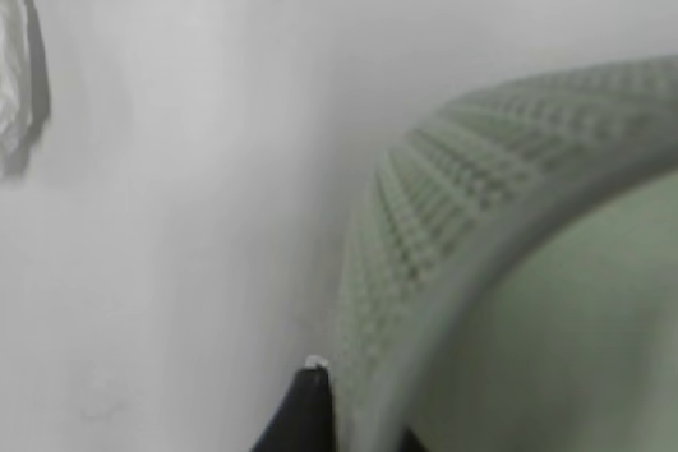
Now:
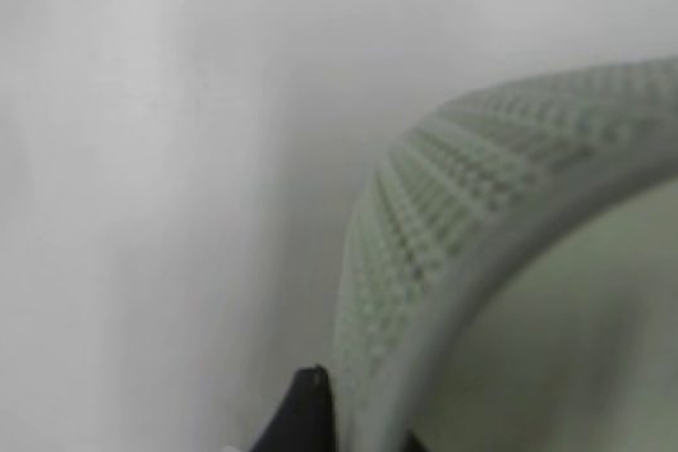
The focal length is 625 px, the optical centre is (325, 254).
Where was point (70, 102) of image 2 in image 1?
[168, 44]
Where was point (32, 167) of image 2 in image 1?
[133, 105]
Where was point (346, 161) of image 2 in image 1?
[419, 95]
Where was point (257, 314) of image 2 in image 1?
[333, 244]
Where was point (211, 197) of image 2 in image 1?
[292, 131]
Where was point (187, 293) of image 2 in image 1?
[269, 223]
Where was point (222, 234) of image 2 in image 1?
[302, 167]
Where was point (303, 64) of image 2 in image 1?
[380, 2]
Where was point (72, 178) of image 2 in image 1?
[168, 114]
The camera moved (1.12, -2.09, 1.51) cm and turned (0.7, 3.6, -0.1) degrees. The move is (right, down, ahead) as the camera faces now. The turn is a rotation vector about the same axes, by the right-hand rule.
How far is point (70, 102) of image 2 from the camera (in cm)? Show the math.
Match in image 1: (168, 44)
Lens distortion: small
Corrected for the turn = (168, 44) rotated by (-0.7, -3.6, 0.1) degrees = (127, 48)
Shift in x = 127 − 70 = 57 px
Pixels from centre = 127 − 325 = -198 px
Depth = (focal length × move right − pixels from centre × move ahead) / shift = (625 × 1.12 − (-198) × 1.51) / 57 = (700 − (-298.98)) / 57 = 998.98 / 57 = 17.5 cm
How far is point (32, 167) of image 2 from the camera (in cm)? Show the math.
Match in image 1: (133, 105)
Lens distortion: small
Corrected for the turn = (133, 105) rotated by (-0.7, -3.6, 0.1) degrees = (90, 110)
Shift in x = 90 − 32 = 58 px
Pixels from centre = 90 − 325 = -235 px
Depth = (focal length × move right − pixels from centre × move ahead) / shift = (625 × 1.12 − (-235) × 1.51) / 58 = (700 − (-354.85)) / 58 = 1054.85 / 58 = 18.2 cm
